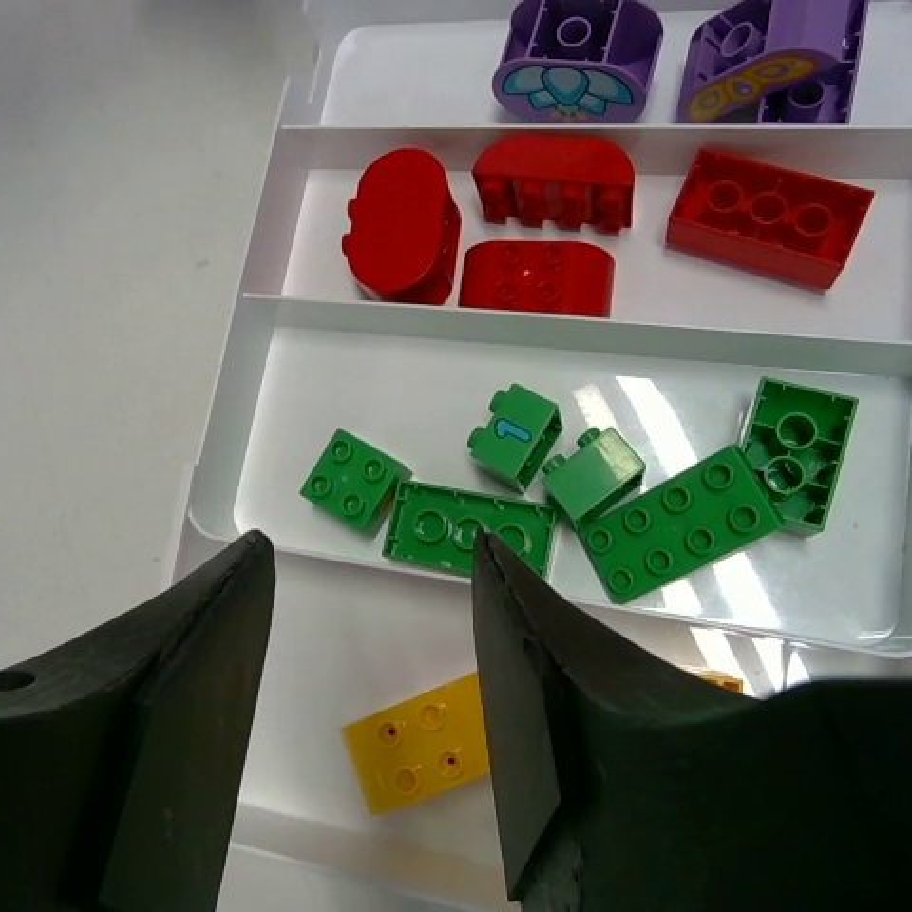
### What length does the green lego brick located at <713, 508> have in mm? Digits only.
64

### From this vantage point, how far off is the purple lego located at <578, 61> in mm? Digits only.
292

### width of the green lego brick located at <713, 508> in mm? Digits only.
31

### At what distance from the camera does the green lego brick located at <713, 508> appear in mm? Digits only.
249

